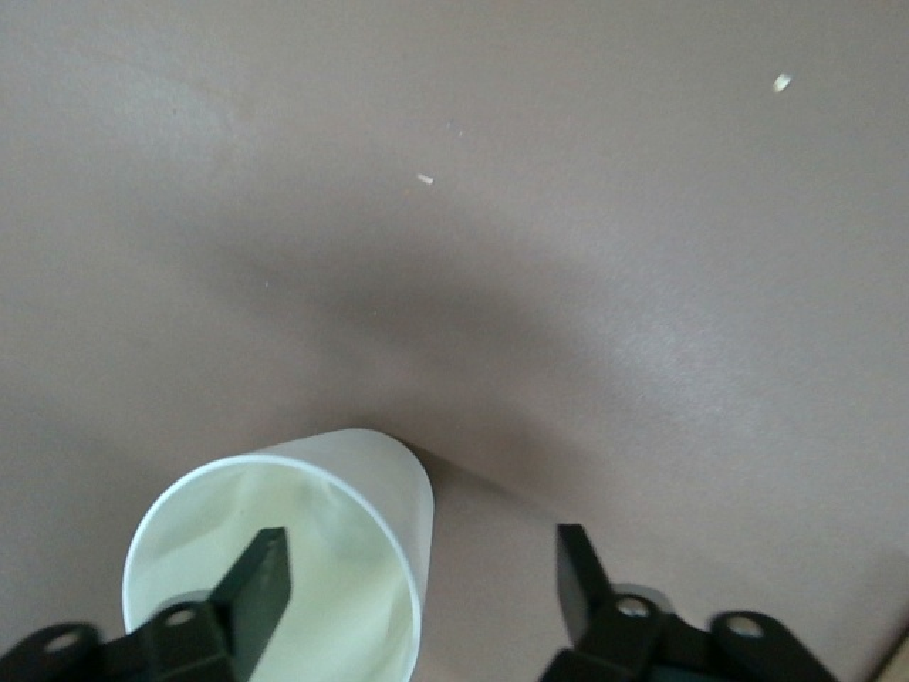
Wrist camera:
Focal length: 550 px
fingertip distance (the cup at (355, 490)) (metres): 0.05
